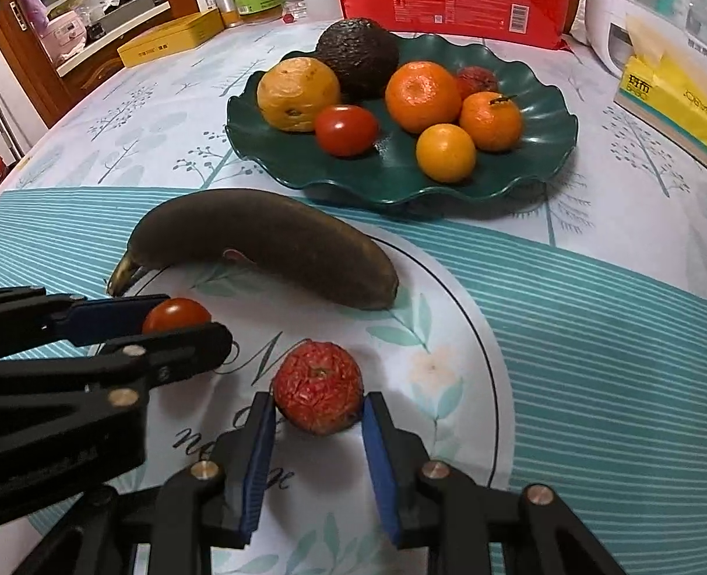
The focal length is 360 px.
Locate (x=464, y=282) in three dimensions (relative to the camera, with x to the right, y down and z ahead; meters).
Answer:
(0.050, -0.003, 0.155)

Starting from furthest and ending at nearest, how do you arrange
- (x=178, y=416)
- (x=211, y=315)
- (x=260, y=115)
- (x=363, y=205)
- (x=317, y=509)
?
(x=260, y=115)
(x=363, y=205)
(x=211, y=315)
(x=178, y=416)
(x=317, y=509)

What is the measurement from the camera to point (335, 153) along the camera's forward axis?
196mm

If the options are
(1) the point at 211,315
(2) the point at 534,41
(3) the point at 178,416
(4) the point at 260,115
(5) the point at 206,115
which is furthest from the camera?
(2) the point at 534,41

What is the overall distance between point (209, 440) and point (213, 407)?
14 mm

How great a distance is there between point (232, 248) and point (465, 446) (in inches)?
4.96

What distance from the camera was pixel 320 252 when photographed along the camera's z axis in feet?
0.453

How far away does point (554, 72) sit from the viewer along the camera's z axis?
0.944ft

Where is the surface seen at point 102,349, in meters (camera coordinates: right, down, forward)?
(-0.077, 0.018, 0.089)

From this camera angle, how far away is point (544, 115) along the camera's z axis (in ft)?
0.660

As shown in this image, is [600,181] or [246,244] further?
[600,181]

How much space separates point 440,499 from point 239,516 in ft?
0.143

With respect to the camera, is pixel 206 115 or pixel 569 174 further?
pixel 206 115

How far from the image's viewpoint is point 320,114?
193 millimetres

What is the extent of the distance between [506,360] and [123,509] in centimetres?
13.9

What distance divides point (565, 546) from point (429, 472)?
0.038 meters

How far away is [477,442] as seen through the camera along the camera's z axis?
11.7 cm

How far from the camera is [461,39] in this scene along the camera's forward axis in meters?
0.336

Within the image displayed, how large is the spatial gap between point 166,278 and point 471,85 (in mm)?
230

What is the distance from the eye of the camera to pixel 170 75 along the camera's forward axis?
37.0 centimetres

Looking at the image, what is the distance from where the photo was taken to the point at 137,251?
15.9 centimetres

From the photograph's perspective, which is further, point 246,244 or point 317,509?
point 246,244

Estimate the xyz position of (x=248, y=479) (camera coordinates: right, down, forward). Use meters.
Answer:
(-0.024, 0.044, 0.071)
